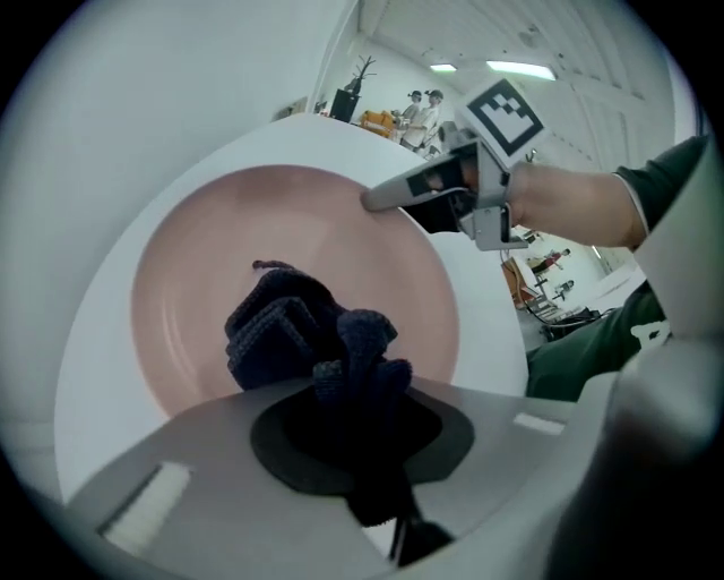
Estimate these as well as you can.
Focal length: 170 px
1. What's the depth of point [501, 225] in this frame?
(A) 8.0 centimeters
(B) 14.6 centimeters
B
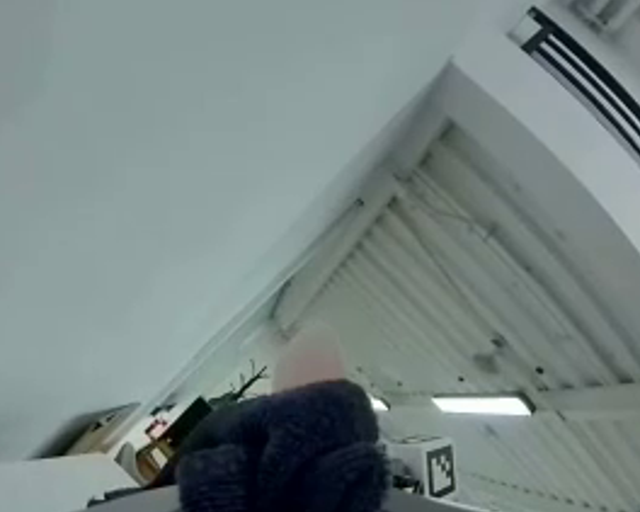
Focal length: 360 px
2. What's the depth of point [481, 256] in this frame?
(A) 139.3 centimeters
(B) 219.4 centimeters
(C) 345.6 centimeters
B
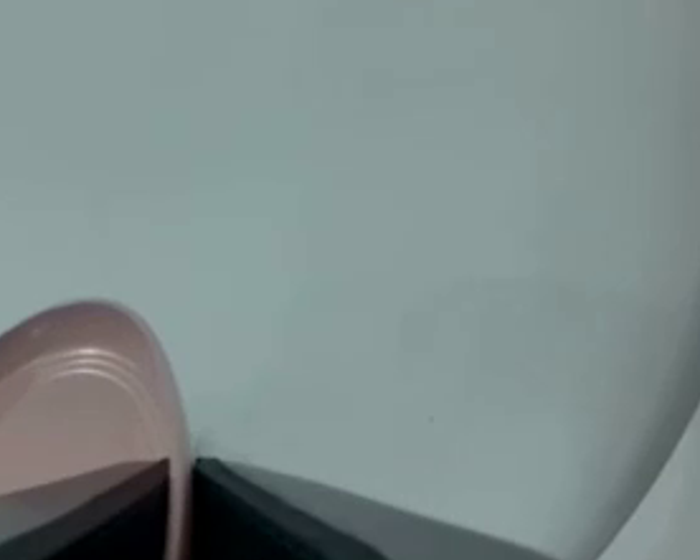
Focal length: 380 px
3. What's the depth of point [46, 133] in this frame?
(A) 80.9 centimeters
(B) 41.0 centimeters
B
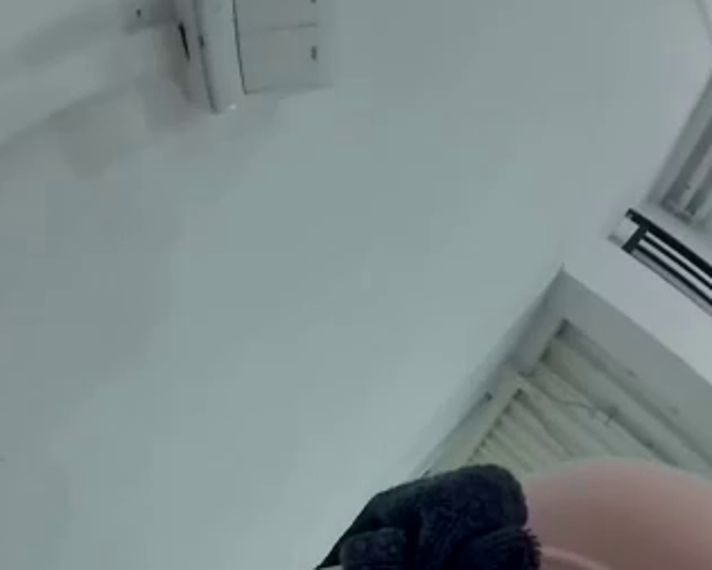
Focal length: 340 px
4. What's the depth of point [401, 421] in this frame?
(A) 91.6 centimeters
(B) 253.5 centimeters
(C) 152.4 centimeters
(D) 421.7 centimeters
A
